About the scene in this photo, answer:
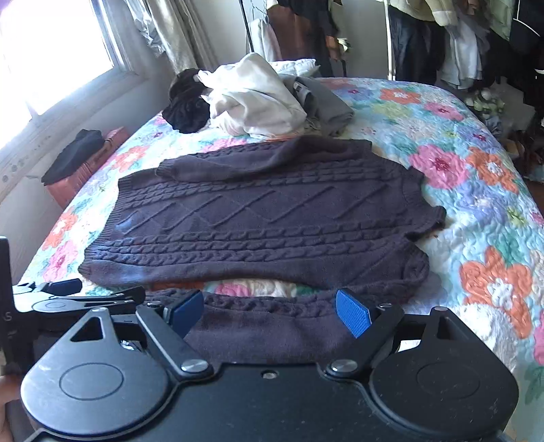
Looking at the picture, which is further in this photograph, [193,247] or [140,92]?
[140,92]

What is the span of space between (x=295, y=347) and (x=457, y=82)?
1583mm

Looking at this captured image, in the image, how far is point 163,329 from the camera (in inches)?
2.89

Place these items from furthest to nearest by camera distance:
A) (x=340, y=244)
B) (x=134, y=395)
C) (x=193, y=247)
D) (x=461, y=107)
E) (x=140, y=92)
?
1. (x=140, y=92)
2. (x=461, y=107)
3. (x=193, y=247)
4. (x=340, y=244)
5. (x=134, y=395)

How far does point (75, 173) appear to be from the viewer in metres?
0.78

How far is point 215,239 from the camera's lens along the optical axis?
0.47 meters

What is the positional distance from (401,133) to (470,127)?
291 millimetres

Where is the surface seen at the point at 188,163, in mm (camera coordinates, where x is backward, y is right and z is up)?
(-588, -198, 179)

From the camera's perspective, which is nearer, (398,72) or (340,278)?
(340,278)

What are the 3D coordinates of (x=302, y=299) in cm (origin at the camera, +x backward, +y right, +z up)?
(-35.7, 4.8, -9.1)

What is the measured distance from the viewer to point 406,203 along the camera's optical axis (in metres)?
0.43

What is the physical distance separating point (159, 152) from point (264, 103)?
0.43m

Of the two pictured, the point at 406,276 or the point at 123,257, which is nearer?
the point at 406,276

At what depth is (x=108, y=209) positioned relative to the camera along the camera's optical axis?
0.63m

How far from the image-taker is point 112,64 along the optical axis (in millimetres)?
1106

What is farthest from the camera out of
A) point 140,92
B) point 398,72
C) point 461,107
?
point 140,92

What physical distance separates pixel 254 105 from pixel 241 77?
116 millimetres

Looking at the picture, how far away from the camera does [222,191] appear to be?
546mm

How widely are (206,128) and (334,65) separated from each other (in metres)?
0.92

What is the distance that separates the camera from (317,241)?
41.9cm

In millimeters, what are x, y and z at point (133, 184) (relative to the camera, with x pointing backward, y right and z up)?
(-640, -385, 148)

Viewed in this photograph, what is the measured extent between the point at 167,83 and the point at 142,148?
1.06m

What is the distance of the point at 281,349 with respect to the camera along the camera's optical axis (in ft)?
0.99
